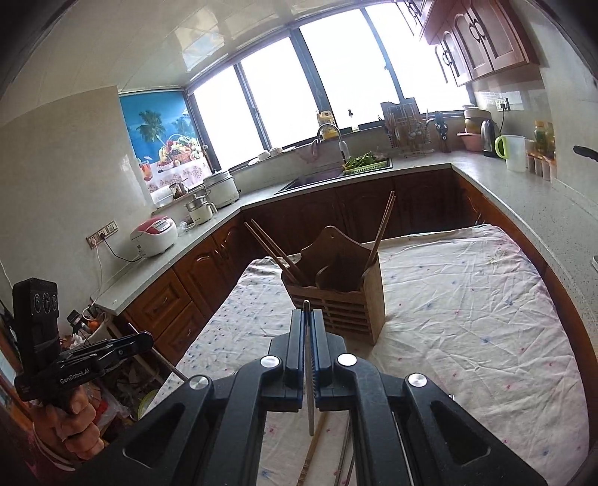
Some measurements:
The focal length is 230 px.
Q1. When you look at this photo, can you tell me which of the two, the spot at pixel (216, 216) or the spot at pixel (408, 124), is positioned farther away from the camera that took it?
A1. the spot at pixel (216, 216)

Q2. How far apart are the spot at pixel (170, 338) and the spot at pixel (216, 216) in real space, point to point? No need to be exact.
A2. 1.0 meters

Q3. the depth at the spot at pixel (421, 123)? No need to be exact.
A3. 1.2 meters

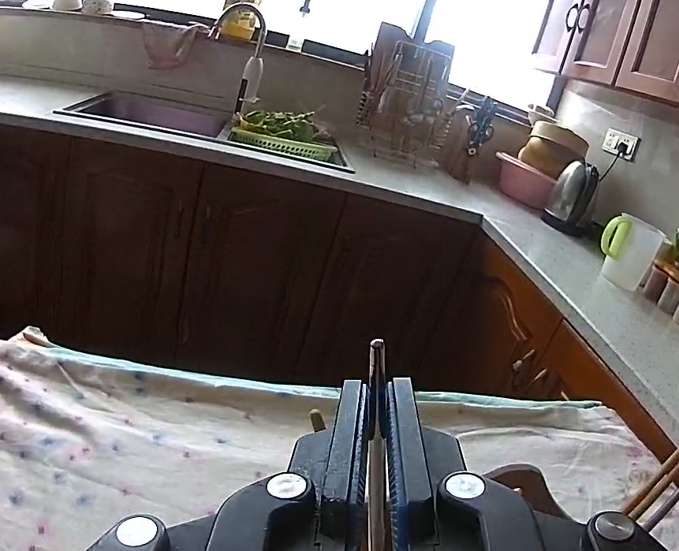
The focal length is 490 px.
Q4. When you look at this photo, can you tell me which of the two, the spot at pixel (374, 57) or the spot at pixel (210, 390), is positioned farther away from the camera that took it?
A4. the spot at pixel (374, 57)

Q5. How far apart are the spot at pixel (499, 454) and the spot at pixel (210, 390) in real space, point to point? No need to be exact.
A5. 0.3 meters

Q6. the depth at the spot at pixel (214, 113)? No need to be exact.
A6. 1.5 meters

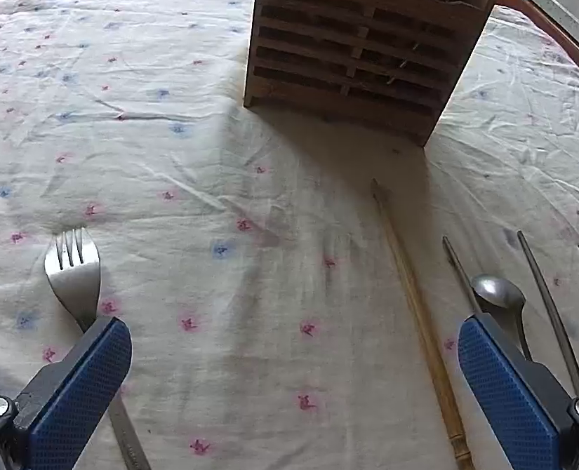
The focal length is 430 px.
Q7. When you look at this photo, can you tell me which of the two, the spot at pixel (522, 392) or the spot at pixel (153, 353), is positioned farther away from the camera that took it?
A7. the spot at pixel (153, 353)

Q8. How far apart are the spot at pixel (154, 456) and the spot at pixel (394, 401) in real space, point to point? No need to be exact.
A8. 0.1 meters

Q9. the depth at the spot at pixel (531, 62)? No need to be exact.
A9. 0.5 meters

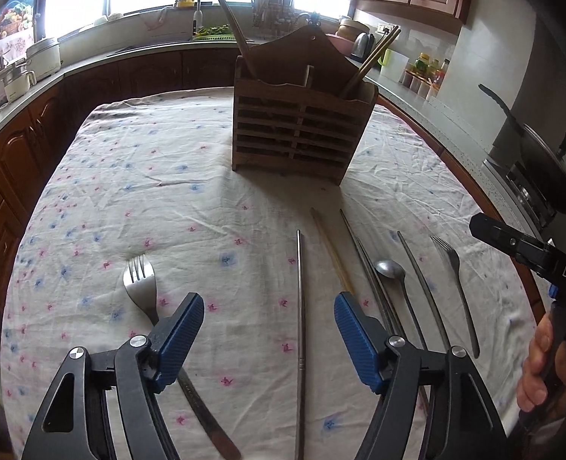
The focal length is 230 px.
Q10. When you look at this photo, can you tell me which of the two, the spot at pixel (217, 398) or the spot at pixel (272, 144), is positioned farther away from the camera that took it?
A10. the spot at pixel (272, 144)

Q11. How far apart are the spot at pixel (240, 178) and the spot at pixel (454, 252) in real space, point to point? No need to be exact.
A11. 0.3 meters

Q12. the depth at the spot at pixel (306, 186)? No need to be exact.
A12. 0.3 meters

